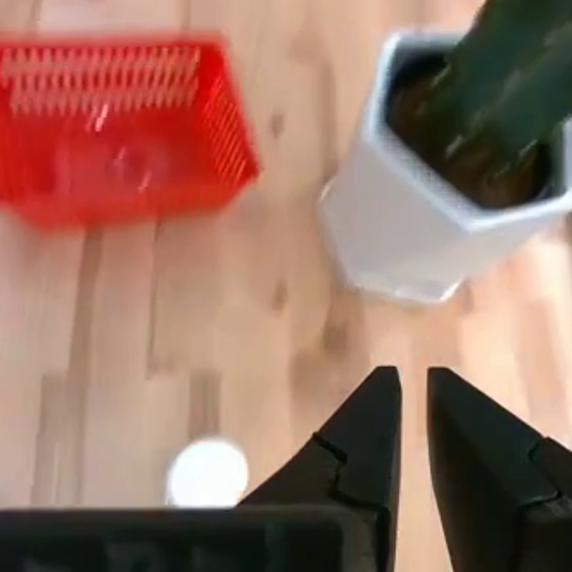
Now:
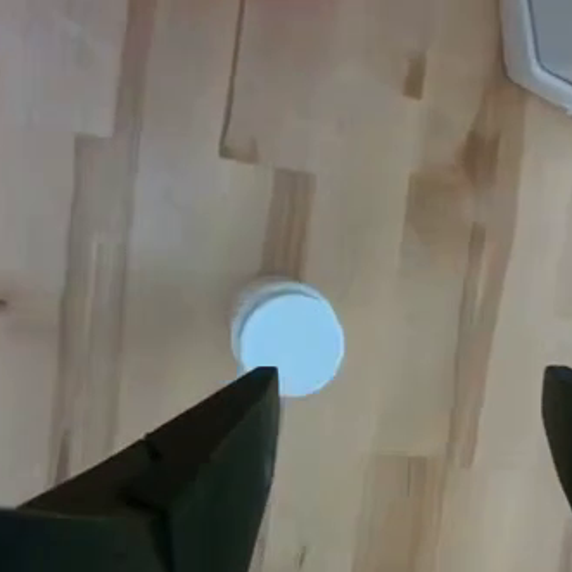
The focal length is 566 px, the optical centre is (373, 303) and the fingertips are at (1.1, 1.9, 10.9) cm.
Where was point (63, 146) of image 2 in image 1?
[33, 384]
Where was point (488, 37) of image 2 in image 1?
[326, 260]
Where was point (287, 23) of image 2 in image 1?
[188, 274]
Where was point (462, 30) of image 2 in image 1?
[308, 259]
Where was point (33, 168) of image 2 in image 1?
[10, 402]
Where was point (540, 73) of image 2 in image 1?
[366, 274]
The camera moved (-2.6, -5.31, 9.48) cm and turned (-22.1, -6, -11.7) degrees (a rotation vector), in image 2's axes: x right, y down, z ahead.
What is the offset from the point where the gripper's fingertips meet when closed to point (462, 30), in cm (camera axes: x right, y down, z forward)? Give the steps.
In image 1: (308, 259)
Lens distortion: small
With the camera's turn undone = (308, 259) rotated by (22.1, 6, 11.7) degrees = (399, 15)
Shift in x = 399 - 462 = -63 px
Pixels from centre = 399 - 373 = 26 px
Depth = (focal length * move right - pixels from centre * move ahead) / shift = (566 * (-2.6) - 26 * 9.48) / (-63) = (-1471.6 - 246.48) / (-63) = -1718.08 / (-63) = 27.3 cm
Right of the camera = (x - centre x) * depth / focal length = (462 - 373) * 27.3 / 566 = 4.3 cm
Down from the camera = (y - centre y) * depth / focal length = (30 - 303) * 27.3 / 566 = -13.2 cm
From the fingertips = (right, down, depth) - fingertips = (4.3, -13.2, 27.3) - (1.1, 1.9, 10.9) = (3.2, -15.1, 16.4) cm
Between the fingers? no
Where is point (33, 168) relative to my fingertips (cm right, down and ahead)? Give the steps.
In image 1: (10, 402)
Lens distortion: small
With the camera's turn undone = (10, 402) rotated by (22.1, 6, 11.7) degrees = (89, 114)
Shift in x = 89 - 33 = 56 px
Pixels from centre = 89 - 373 = -284 px
Depth = (focal length * move right - pixels from centre * move ahead) / shift = (566 * (-2.6) - (-284) * 9.48) / 56 = (-1471.6 - (-2692.32)) / 56 = 1220.72 / 56 = 21.8 cm
Right of the camera ≈ -13.3 cm
Down from the camera ≈ -5.2 cm
From the fingertips = (right, down, depth) - fingertips = (-13.3, -5.2, 21.8) - (1.1, 1.9, 10.9) = (-14.4, -7.1, 10.9) cm
Between the fingers? no
